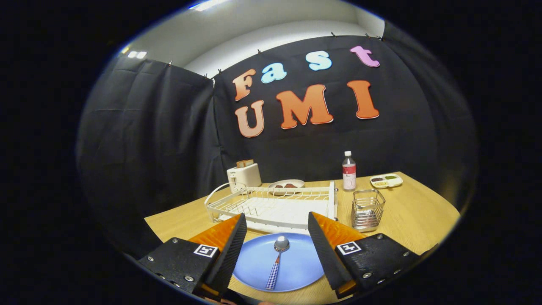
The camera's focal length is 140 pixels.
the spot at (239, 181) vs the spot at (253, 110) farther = The spot at (253, 110)
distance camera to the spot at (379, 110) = 0.613 metres
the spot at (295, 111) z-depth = 0.859 metres
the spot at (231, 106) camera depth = 1.105 metres
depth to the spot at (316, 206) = 0.428 metres
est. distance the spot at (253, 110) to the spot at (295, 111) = 0.336 metres
